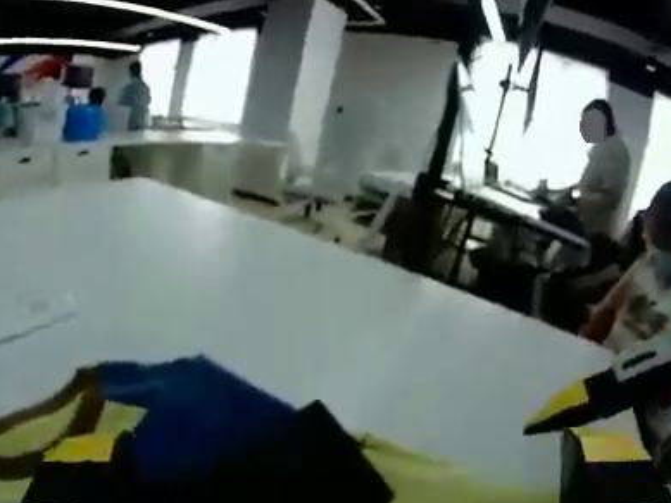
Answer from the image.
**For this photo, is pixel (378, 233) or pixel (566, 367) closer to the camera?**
pixel (566, 367)

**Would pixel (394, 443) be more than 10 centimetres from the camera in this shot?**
yep

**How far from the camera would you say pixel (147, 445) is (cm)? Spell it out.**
eighteen centimetres

